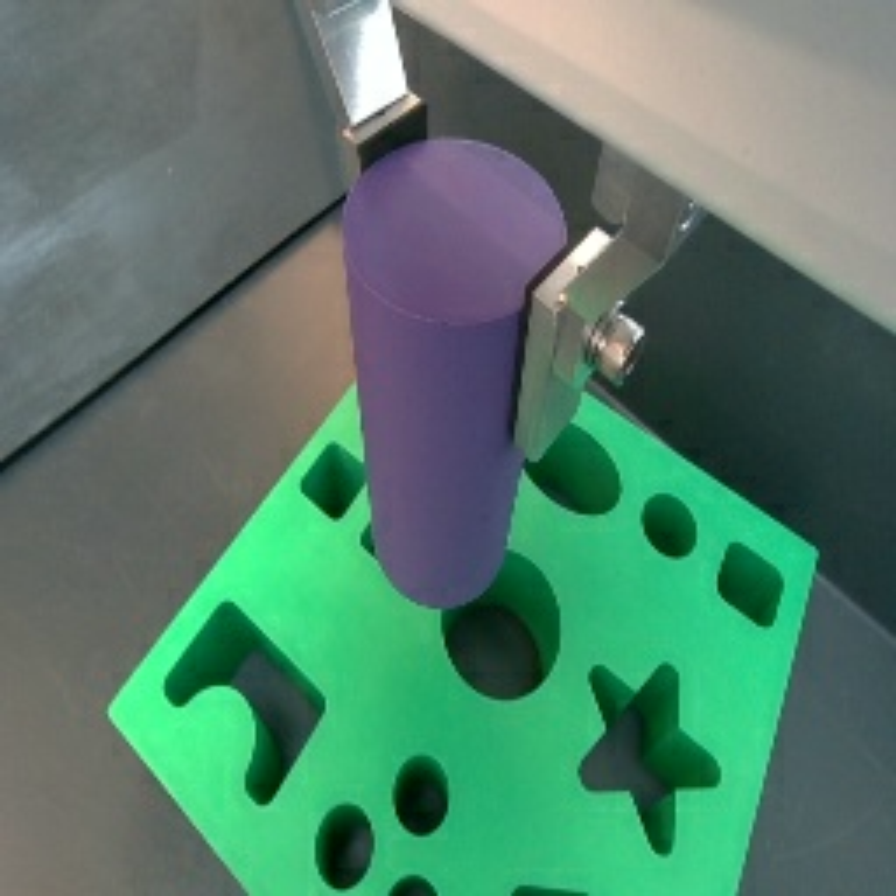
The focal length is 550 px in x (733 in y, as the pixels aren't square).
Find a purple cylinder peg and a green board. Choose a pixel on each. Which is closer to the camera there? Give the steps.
Purple cylinder peg: at (446, 239), depth: about 11.7 cm
Green board: at (659, 614), depth: about 24.3 cm
Depths: 11.7 < 24.3
Closer to the camera: purple cylinder peg
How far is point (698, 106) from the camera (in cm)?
6.7
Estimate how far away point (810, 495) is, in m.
0.30
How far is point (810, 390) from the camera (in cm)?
28.1
